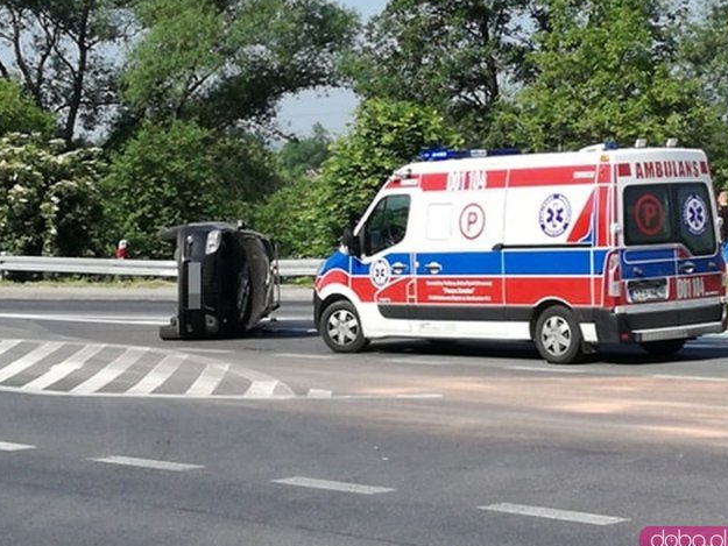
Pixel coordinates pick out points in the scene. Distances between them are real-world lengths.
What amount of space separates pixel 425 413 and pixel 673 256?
477 cm

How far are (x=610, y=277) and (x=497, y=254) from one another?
1486 millimetres

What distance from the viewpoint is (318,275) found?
19.5 m

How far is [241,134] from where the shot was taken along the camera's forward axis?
60264 mm

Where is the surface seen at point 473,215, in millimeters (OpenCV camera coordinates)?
(1196, -624, 17702)

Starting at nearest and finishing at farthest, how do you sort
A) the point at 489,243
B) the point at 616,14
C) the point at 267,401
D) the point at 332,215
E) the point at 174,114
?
the point at 267,401
the point at 489,243
the point at 332,215
the point at 616,14
the point at 174,114

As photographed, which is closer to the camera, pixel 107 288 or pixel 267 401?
pixel 267 401

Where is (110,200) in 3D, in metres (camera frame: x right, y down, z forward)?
(-6.35, -1.81, 40.51)

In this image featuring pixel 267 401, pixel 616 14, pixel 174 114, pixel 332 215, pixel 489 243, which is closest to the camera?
pixel 267 401

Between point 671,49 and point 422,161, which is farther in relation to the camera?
point 671,49

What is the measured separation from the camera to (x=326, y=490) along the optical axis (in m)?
9.76

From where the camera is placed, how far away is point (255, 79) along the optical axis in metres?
57.8

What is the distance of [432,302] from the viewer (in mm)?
18217

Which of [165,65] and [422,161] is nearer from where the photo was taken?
[422,161]

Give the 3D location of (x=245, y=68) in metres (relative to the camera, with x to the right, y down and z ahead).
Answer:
(-4.22, -7.28, 57.52)

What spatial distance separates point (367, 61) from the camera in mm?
54945

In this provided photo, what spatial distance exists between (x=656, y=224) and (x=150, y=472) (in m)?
7.87

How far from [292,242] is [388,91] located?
1235cm

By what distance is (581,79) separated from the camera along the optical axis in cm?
4803

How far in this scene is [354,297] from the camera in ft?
62.5

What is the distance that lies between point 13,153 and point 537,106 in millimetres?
16482

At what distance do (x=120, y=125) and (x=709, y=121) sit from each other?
80.2 feet

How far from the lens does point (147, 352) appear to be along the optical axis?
19.5 meters
